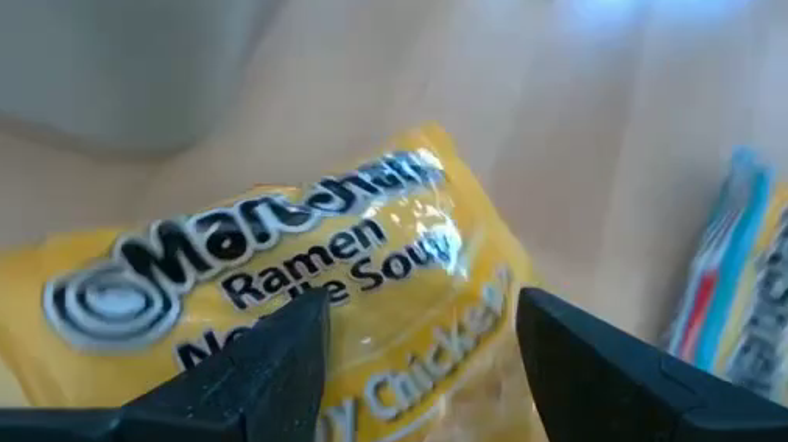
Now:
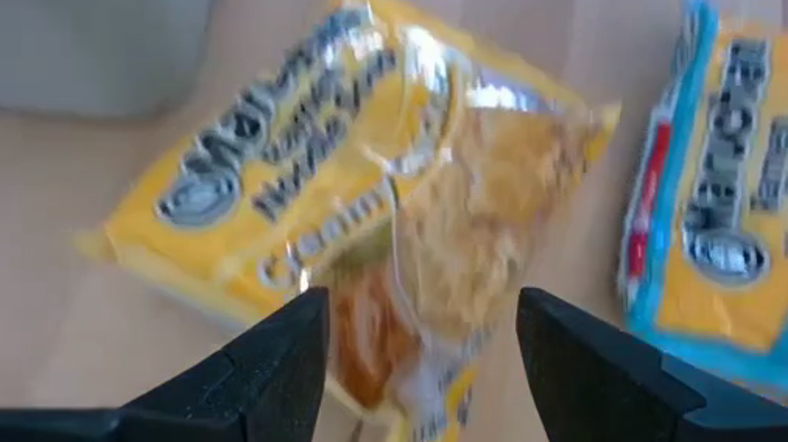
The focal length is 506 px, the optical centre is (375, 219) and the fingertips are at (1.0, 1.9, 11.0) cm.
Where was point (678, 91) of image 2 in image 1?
[726, 240]
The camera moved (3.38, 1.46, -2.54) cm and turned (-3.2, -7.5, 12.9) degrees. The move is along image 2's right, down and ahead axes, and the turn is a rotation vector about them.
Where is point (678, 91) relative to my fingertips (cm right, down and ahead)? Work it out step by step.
Same point in image 1: (726, 240)
Lens distortion: small
Corrected for the turn = (726, 240) rotated by (3.2, 7.5, -12.9) degrees = (828, 117)
Shift in x = 828 − 678 = 150 px
Pixels from centre = 828 − 375 = 453 px
Depth = (focal length × move right − pixels from centre × move ahead) ÷ shift = (506 × 3.38 − 453 × (-2.54)) ÷ 150 = (1710.28 − (-1150.62)) ÷ 150 = 2860.9 ÷ 150 = 19.1 cm
Right of the camera ≈ 11.6 cm
Down from the camera ≈ -4.9 cm
Offset = (right, down, depth) − fingertips = (11.6, -4.9, 19.1) − (1.0, 1.9, 11.0) = (10.6, -6.8, 8.1) cm
Would closing now pinch that exact spot? no
